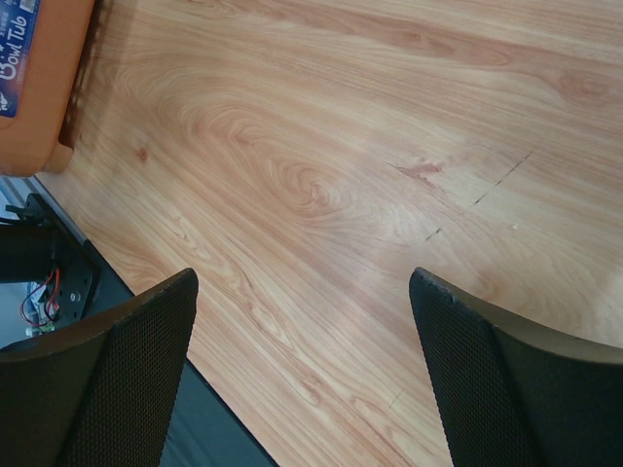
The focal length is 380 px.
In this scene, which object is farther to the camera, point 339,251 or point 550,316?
point 339,251

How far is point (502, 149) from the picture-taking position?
17.2cm

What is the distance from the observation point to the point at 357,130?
216 millimetres

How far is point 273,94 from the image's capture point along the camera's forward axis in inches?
10.05

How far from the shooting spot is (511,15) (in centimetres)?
17.2

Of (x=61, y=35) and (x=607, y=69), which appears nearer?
(x=607, y=69)

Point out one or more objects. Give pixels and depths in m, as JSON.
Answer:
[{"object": "black base rail", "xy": [58, 272], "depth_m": 0.405}]

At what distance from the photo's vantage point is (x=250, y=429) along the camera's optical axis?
0.254m

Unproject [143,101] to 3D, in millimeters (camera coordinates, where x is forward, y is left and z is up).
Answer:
(348, 152, 121)

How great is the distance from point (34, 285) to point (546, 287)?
1.726 feet

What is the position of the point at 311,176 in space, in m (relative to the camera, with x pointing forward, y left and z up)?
(0.234, -0.003, 0.034)

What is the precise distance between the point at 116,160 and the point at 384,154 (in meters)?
0.287

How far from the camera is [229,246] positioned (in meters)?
0.274

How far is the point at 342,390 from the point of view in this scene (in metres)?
0.215

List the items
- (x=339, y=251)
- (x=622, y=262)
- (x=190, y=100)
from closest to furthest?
(x=622, y=262) < (x=339, y=251) < (x=190, y=100)

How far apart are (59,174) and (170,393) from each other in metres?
0.432

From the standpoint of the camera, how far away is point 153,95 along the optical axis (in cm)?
33.9

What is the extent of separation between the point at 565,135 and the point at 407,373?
5.22 inches
